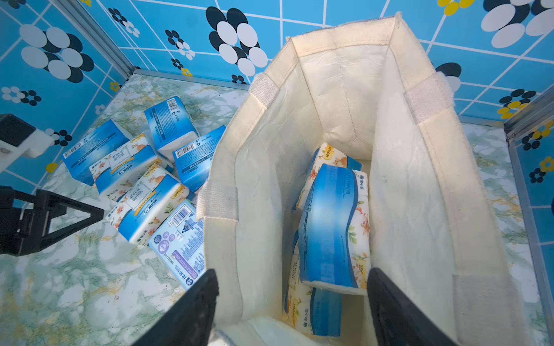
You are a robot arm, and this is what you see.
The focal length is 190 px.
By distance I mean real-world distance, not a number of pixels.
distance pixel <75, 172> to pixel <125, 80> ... 16 in.
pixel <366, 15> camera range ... 15 in.
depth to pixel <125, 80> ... 28 in.
